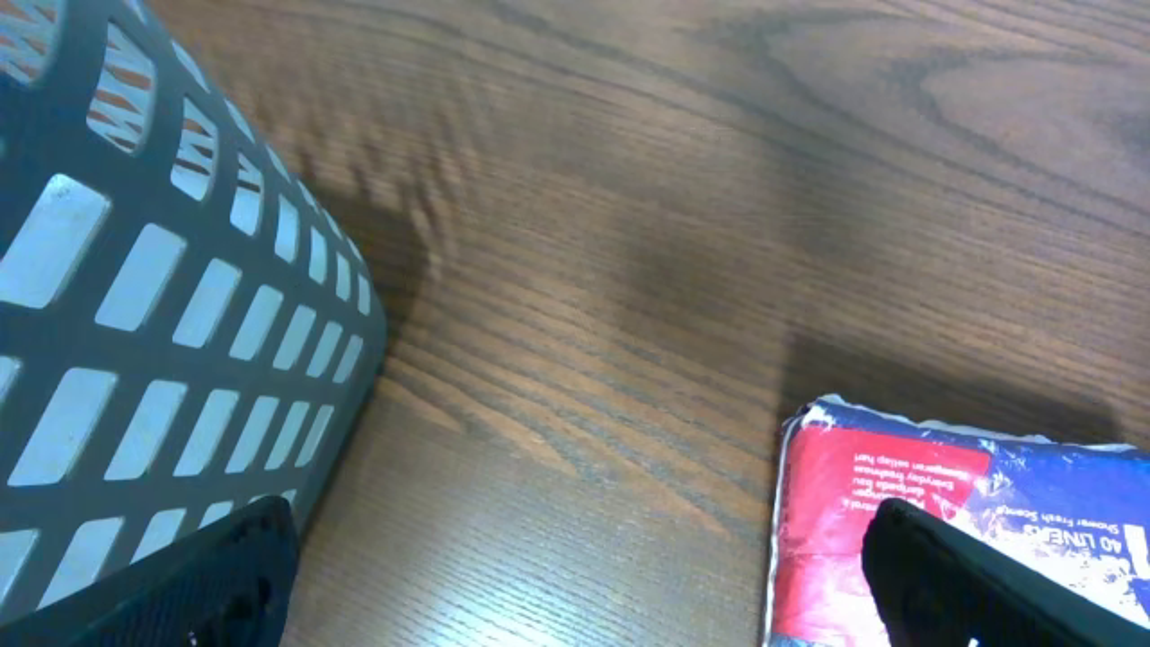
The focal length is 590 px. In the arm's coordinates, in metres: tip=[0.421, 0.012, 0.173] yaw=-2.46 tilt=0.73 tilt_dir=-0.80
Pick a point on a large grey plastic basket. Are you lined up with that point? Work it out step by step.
Large grey plastic basket: at (193, 335)
Spot straight below the gripper: (609, 502)
Gap right in the image ≈ -0.104 m
Gap up in the image ≈ 0.045 m
Image right, in the arm's axes = (cos(yaw), sin(yaw)) = (cos(-2.46), sin(-2.46)) = (-0.777, -0.630)
Image up, in the arm's axes = (-sin(yaw), cos(yaw)) = (0.630, -0.777)
Move = gap right × image right + gap up × image up = -0.104 × (-0.777, -0.630) + 0.045 × (0.630, -0.777) = (0.109, 0.031) m
Target = tip + move = (0.421, 0.012) + (0.109, 0.031) = (0.530, 0.043) m
Length of the move = √(0.109² + 0.031²) = 0.113 m
Lined up (within 0.02 m)? 0.113 ≥ 0.02, so no
